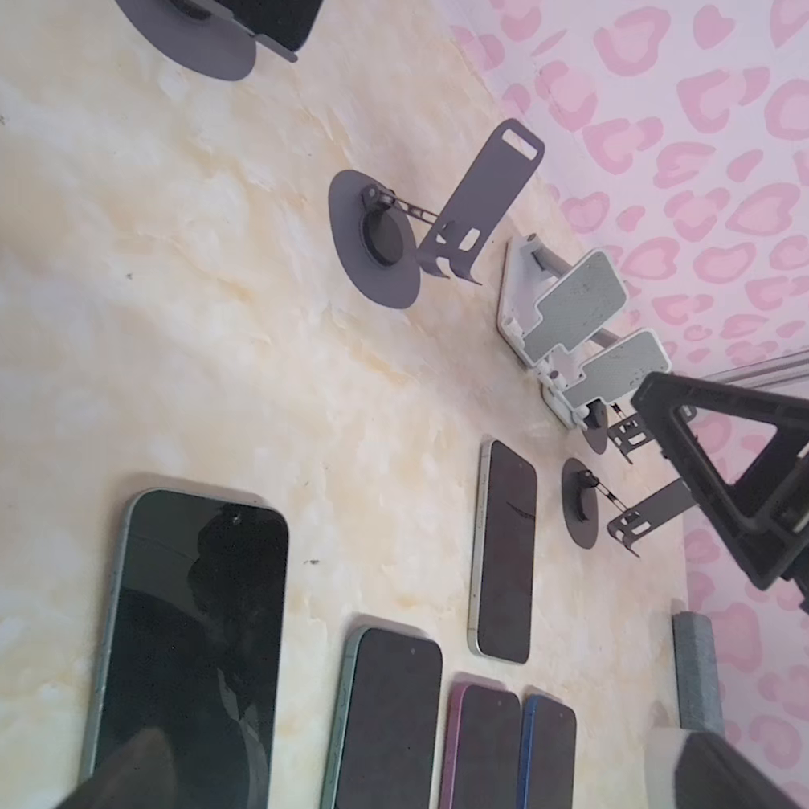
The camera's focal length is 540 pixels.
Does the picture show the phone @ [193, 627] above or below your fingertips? above
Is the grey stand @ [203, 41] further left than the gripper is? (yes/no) yes
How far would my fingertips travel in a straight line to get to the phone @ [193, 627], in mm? about 145 mm
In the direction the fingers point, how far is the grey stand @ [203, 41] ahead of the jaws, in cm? about 26 cm
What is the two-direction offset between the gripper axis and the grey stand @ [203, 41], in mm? left 109 mm, up 138 mm
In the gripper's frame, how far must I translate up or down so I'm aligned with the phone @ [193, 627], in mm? down 63 mm
